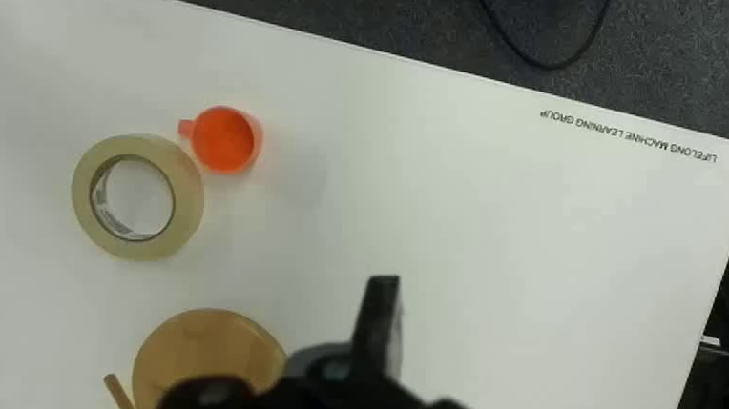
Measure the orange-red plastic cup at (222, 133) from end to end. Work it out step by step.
Real size ≈ 6.2 cm
Edge pixels: (206, 110), (246, 167)
Size in pixels = √((246 − 206)² + (167 − 110)²) = 70 px
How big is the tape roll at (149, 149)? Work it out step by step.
Real size ≈ 11.9 cm
Edge pixels: (72, 197), (203, 197)
Size in pixels = 203 − 72 = 131 px
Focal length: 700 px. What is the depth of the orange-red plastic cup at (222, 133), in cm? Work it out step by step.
Depth = focal length × real size / size in pixels = 700 × 6.2 / 70 = 62.0 cm
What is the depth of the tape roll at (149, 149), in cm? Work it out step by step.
Depth = focal length × real size / size in pixels = 700 × 11.9 / 131 = 63.6 cm
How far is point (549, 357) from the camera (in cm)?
65.7
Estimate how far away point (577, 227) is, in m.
0.633
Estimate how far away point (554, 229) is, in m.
0.635
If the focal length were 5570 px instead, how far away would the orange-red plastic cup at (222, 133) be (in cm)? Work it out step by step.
Depth = focal length × real size / size in pixels = 5570 × 6.2 / 70 = 493.3 cm
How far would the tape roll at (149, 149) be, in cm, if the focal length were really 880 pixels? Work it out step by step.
Depth = focal length × real size / size in pixels = 880 × 11.9 / 131 = 79.9 cm
